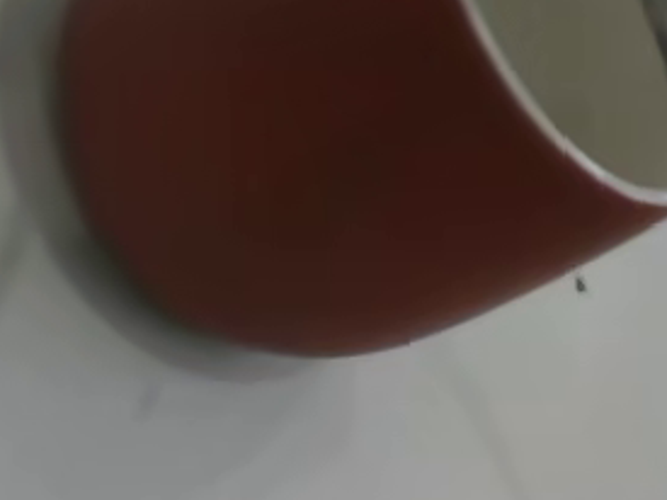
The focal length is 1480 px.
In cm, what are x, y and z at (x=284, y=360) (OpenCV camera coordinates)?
(-0.9, 2.1, 28.4)

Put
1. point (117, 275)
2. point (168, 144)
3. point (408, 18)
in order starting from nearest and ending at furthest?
point (408, 18), point (168, 144), point (117, 275)

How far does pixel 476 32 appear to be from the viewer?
205mm

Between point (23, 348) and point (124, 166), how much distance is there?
34 millimetres

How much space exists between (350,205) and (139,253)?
1.76 inches

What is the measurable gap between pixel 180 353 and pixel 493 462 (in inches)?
3.41

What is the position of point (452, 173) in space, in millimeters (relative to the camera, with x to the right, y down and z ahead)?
(17, -11, 215)

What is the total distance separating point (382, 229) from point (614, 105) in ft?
0.162

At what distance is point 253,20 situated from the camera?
22.2cm

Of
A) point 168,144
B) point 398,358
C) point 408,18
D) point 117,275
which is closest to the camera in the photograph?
point 408,18

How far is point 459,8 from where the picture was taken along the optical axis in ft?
0.670

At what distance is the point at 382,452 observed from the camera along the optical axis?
0.972 ft

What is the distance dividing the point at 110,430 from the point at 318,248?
50mm

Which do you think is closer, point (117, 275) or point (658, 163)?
point (658, 163)

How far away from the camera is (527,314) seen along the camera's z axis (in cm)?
34.6

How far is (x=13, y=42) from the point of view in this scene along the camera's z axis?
0.259m

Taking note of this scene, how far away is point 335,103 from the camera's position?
0.710ft

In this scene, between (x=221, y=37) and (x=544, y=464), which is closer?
(x=221, y=37)

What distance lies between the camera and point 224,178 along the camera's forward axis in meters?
0.231

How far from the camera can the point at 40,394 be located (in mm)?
242

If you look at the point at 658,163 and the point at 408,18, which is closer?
the point at 408,18

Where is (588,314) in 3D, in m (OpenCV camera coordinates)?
(0.062, 0.016, 0.364)
